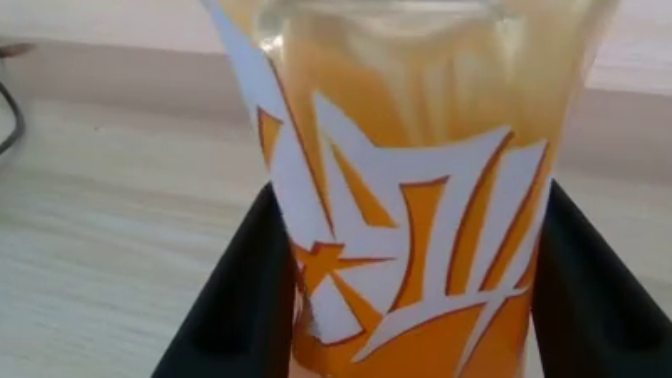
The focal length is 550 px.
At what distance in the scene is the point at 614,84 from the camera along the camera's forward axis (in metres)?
0.401

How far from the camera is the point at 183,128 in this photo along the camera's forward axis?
0.416 meters

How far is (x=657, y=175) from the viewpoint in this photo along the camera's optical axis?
0.314 metres

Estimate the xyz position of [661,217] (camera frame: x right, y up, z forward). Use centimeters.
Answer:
(16.9, -1.5, 27.8)

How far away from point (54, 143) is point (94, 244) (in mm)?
148

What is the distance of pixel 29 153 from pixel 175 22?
206mm

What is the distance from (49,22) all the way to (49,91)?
0.452ft

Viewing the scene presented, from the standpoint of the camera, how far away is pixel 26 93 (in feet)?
1.637

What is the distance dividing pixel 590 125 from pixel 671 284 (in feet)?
0.546

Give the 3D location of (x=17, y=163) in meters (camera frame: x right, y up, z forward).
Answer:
(-0.209, 0.016, 0.377)

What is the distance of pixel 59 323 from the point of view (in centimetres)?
24.0

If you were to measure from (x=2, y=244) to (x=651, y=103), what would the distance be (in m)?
0.420

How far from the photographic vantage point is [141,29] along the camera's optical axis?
1.822ft

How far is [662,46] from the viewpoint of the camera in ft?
1.233

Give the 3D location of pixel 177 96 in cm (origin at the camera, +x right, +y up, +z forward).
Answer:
(-13.2, 7.7, 47.3)

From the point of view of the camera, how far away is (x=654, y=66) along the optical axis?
1.262 ft

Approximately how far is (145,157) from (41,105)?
0.524ft

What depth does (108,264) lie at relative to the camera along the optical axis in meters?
0.274
